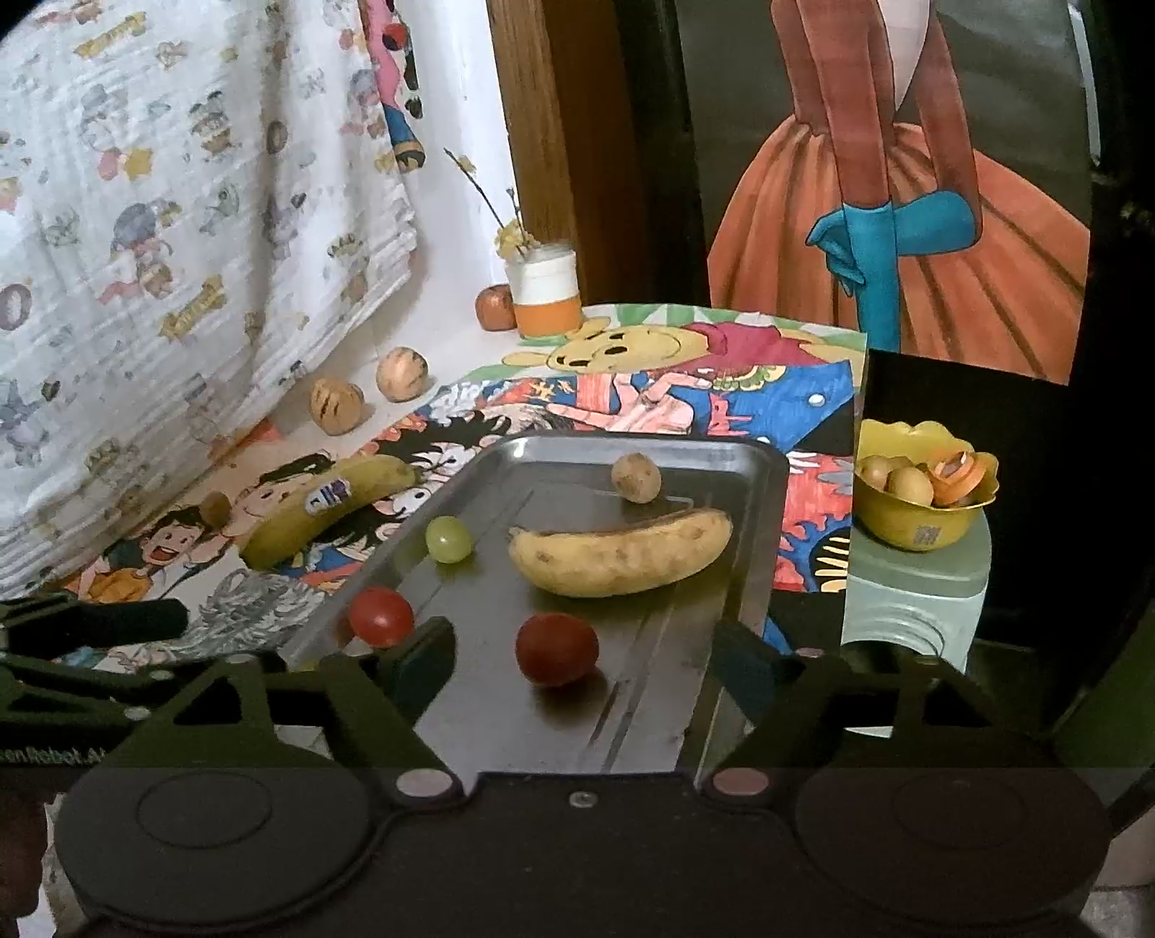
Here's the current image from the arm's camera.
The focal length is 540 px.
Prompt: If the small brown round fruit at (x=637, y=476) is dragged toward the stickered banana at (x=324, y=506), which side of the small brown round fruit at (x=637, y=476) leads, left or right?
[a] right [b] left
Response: [b] left

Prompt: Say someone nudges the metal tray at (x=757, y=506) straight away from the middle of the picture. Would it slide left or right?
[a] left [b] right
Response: [b] right

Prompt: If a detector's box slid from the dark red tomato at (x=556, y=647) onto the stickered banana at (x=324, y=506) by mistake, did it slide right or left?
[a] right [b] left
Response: [b] left

